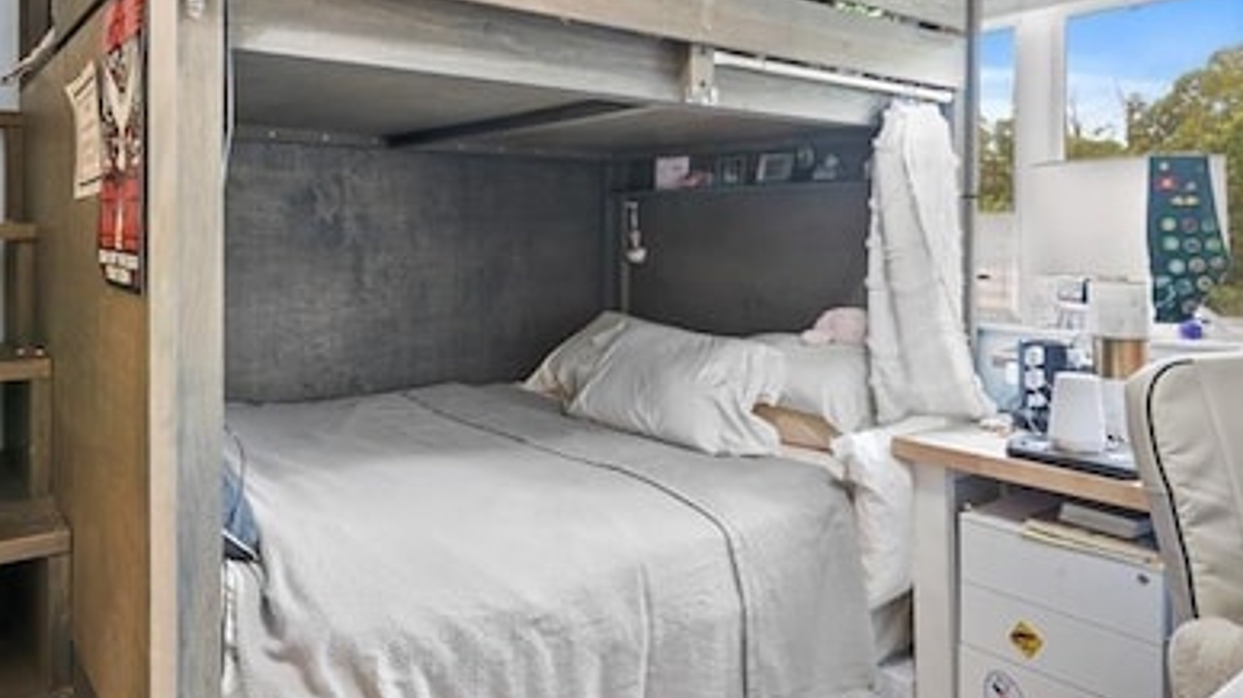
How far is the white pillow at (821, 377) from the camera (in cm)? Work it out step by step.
Endpoints: (753, 339), (872, 424)
True span ≈ 39.4 cm
Span in pixels = √((872 − 753)² + (424 − 339)²) = 146 px
Focal length ≈ 910 px
Depth = focal length × true span ÷ span in pixels = 910 × 39.4 ÷ 146 = 245.6 cm
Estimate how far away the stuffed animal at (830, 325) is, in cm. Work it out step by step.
Endpoints: (800, 333), (867, 333)
True span ≈ 19.4 cm
Span in pixels = 867 − 800 = 67 px
Depth = focal length × true span ÷ span in pixels = 910 × 19.4 ÷ 67 = 263.5 cm
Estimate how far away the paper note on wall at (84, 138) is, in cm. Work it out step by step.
Endpoints: (82, 67), (91, 197)
True span ≈ 23.4 cm
Span in pixels = √((91 − 82)² + (197 − 67)²) = 130 px
Depth = focal length × true span ÷ span in pixels = 910 × 23.4 ÷ 130 = 163.8 cm
